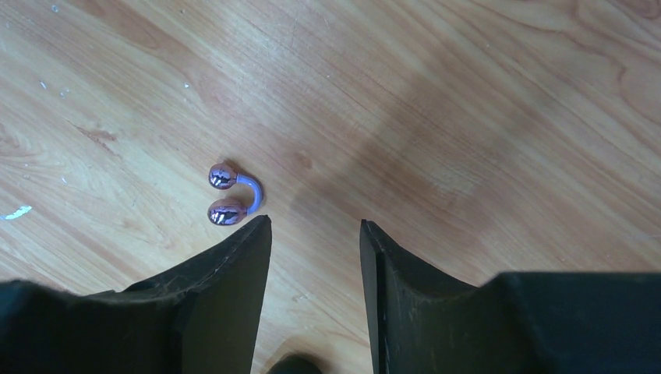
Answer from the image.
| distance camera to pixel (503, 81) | 12.4 cm |
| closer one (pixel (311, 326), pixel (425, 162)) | pixel (425, 162) |
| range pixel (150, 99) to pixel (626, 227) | 21.7 cm |
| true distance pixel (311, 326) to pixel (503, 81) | 16.1 cm |
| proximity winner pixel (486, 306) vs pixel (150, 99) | pixel (486, 306) |
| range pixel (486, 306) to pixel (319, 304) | 16.1 cm |
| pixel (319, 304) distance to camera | 18.8 cm |
